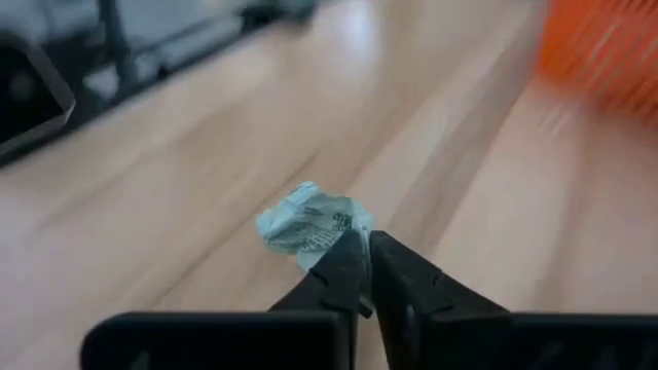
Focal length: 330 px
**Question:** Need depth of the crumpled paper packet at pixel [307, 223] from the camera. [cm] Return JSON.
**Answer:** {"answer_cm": 12.7}

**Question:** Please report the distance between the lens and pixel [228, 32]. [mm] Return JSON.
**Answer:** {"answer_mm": 240}

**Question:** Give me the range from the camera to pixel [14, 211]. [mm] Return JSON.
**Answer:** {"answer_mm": 136}

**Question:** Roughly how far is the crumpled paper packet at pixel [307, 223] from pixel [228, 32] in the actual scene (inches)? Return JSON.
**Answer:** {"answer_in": 7.1}

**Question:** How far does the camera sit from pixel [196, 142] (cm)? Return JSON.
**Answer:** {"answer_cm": 16.5}

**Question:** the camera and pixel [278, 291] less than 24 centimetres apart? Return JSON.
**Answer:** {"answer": true}

